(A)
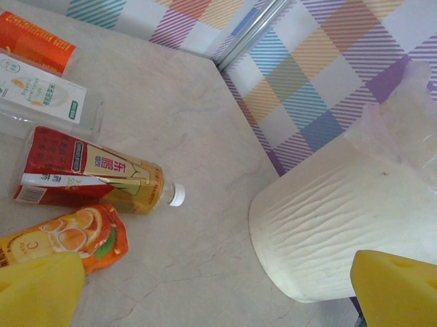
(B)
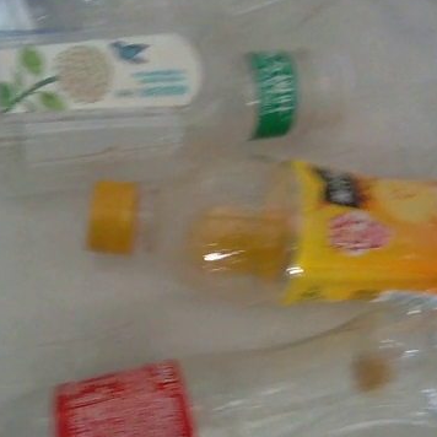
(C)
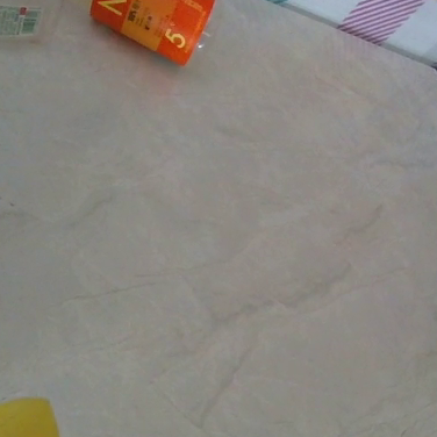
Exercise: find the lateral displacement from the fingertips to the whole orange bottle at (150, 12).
left 3.7 inches
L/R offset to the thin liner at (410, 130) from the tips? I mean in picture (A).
right 8.9 inches
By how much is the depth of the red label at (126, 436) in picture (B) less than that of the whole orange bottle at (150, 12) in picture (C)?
6.6 inches
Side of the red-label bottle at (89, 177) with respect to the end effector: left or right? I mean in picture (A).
left
